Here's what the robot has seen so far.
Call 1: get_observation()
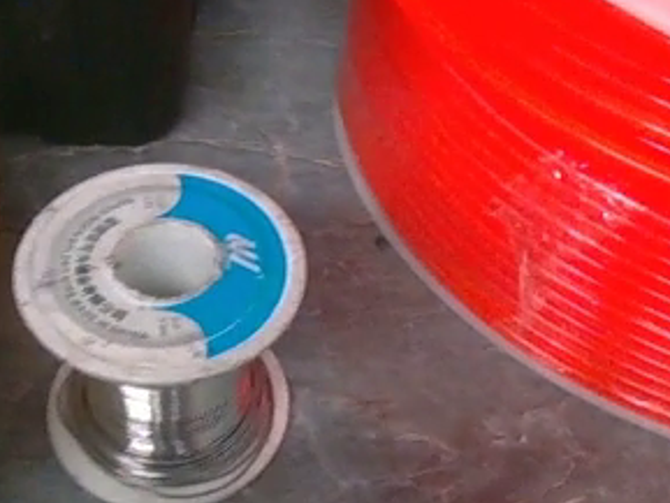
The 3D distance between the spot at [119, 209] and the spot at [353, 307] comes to 92 mm.
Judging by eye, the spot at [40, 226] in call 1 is 207 mm from the camera.
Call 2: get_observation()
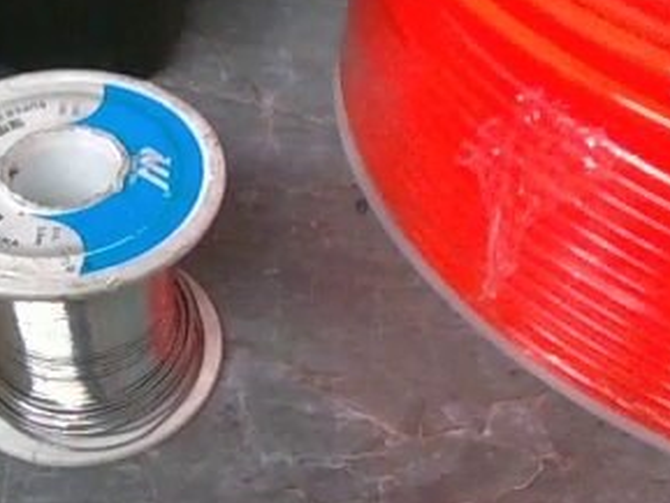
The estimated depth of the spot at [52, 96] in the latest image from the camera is 193 mm.
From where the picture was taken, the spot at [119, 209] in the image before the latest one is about 214 mm away.
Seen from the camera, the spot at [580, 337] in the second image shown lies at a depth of 213 mm.
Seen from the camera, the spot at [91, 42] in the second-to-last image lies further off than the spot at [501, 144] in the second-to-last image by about 40 mm.
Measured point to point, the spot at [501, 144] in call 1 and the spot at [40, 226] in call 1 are 116 mm apart.
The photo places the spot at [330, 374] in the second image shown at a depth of 228 mm.
